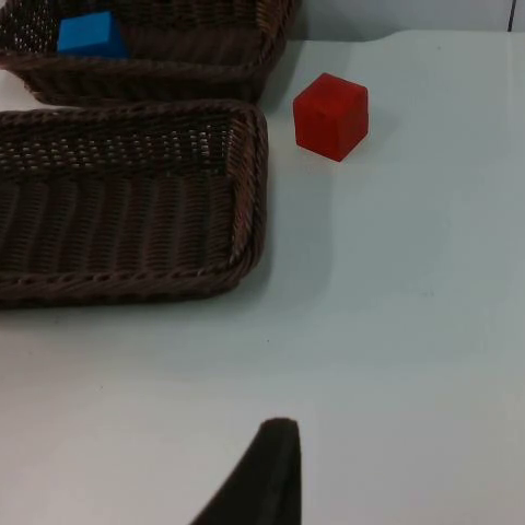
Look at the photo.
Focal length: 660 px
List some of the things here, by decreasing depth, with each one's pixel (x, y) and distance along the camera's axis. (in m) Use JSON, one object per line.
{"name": "blue cube", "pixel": [97, 34], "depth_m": 0.622}
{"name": "red cube", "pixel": [331, 114], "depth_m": 0.559}

